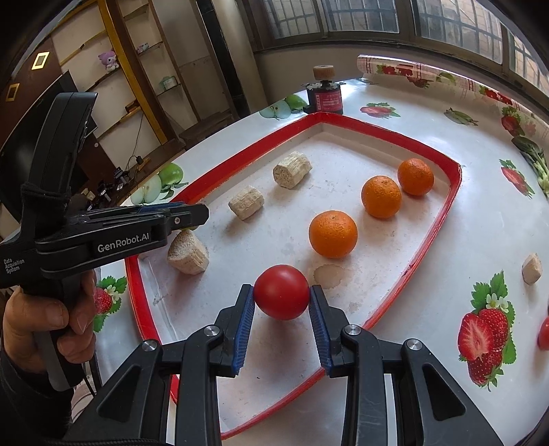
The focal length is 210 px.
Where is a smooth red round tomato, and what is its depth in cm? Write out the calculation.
Position in the image: (281, 290)
Opposite edges: (263, 271), (301, 313)
Size in the image = sqrt((301 - 263)^2 + (313 - 271)^2) = 57 px
Physical size ≈ 3.2 cm
Distance = focal length * physical size / size in the image = 210 * 3.2 / 57 = 11.8 cm
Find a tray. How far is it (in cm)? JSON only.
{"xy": [347, 151], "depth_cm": 23.1}
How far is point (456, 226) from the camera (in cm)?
14.2
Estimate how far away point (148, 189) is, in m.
0.268
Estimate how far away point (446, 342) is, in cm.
9.5
